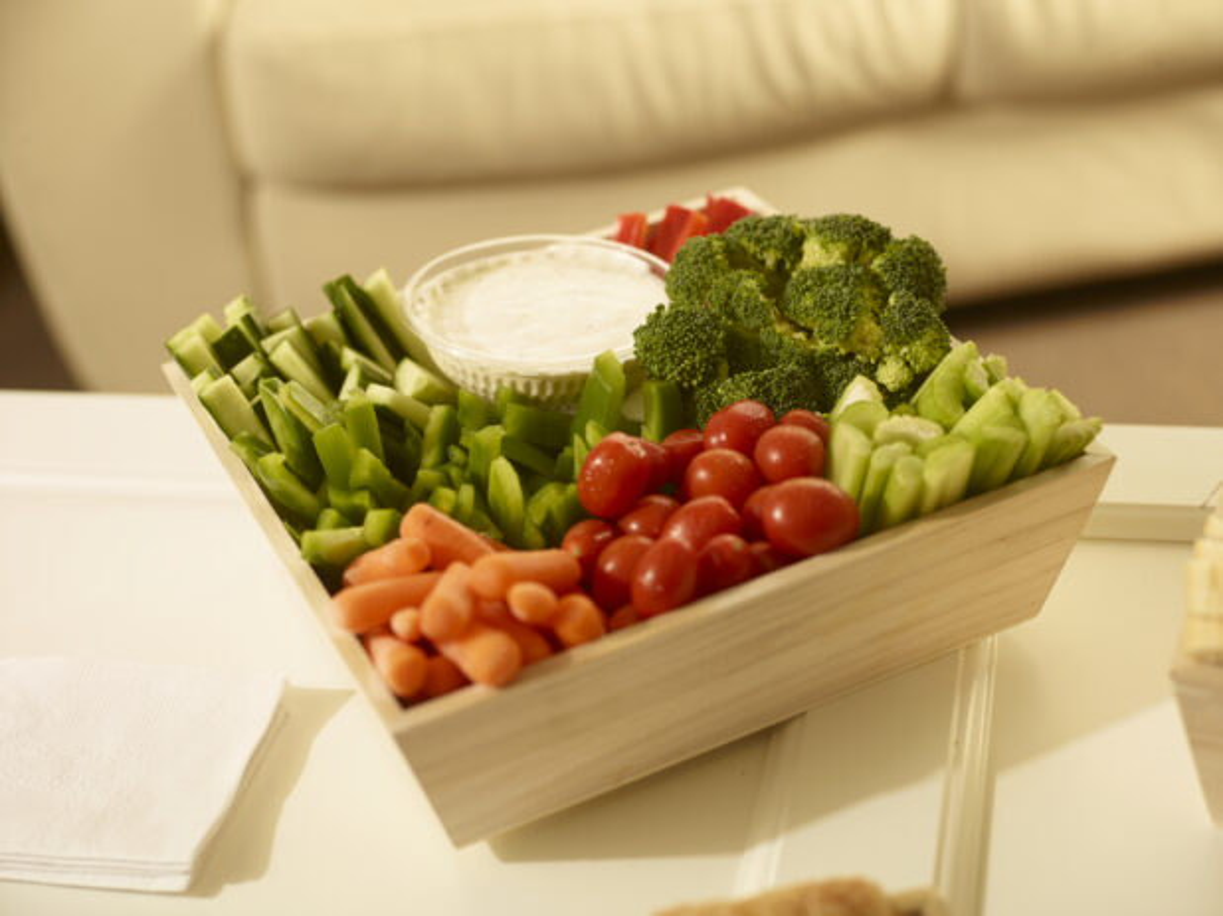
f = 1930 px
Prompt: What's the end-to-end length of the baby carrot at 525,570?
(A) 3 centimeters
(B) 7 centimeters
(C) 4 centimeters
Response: C

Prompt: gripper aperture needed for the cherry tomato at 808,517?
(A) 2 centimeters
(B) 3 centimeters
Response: B

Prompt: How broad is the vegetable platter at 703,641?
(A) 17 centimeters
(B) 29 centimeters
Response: B

